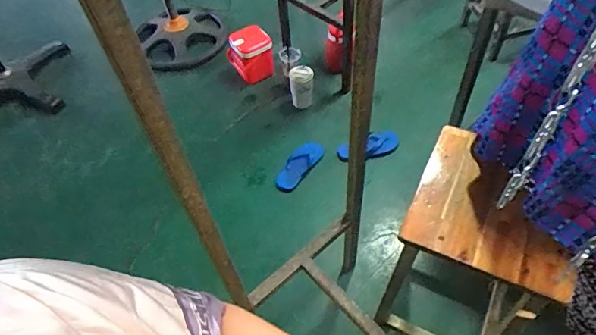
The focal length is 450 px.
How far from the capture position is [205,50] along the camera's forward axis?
2102mm

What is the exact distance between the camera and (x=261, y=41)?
5.954ft

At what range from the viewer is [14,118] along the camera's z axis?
1.946 meters

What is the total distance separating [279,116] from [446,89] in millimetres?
747

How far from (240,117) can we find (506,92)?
1331 millimetres

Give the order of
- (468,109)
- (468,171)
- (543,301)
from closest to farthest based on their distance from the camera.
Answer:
(543,301)
(468,171)
(468,109)

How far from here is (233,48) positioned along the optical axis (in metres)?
1.847

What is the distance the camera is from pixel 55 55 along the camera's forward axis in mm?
2071

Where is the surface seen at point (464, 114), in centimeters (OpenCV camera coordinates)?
(51.8, -16.4, 138.6)

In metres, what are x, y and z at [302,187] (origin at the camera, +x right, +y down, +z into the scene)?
(0.015, 0.073, 1.617)

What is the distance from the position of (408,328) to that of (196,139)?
3.913 ft

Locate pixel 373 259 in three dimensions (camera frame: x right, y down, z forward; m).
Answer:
(0.245, 0.300, 1.448)

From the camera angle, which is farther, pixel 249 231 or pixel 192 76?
pixel 192 76

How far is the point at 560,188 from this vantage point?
688 mm

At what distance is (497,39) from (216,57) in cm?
122.2

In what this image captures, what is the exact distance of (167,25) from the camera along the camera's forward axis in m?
2.073

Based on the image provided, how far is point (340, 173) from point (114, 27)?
1.242 metres

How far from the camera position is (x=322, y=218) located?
1434 mm

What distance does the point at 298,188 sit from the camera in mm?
1616

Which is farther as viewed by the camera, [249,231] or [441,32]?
[441,32]

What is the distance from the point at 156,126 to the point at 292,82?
1.272 metres

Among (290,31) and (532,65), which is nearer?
(532,65)

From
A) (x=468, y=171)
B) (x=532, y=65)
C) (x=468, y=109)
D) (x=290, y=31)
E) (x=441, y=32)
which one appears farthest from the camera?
(x=441, y=32)
